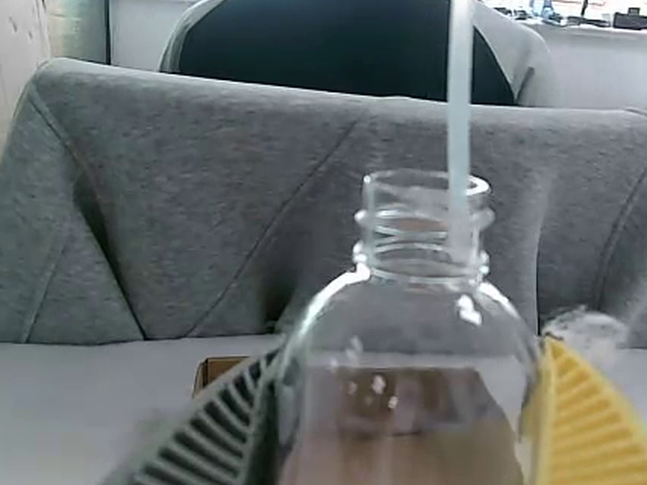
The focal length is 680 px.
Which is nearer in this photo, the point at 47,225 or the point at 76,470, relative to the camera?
the point at 76,470

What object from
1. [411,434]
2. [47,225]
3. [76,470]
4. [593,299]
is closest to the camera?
[411,434]

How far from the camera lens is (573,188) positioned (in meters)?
0.442

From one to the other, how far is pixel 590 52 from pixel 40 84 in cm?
205.8

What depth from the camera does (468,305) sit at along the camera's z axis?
0.332 ft

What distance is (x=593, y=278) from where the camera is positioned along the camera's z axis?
0.491 meters

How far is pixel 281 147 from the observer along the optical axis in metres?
0.394

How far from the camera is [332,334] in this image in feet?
0.333

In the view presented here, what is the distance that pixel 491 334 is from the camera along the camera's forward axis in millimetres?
101

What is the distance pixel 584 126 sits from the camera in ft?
1.395

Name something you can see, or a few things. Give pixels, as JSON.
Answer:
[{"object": "clear bottle", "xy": [403, 449]}]

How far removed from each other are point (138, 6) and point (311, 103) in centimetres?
169.1

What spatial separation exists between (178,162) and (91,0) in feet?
4.980

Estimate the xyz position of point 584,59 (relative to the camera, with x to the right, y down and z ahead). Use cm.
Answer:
(83.7, -58.7, 212.2)

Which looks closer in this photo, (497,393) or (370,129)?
(497,393)

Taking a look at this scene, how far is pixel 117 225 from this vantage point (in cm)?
43.9

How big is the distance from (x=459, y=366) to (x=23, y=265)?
1.325 feet

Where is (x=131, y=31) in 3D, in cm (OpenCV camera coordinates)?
(-52.6, -58.1, 190.8)
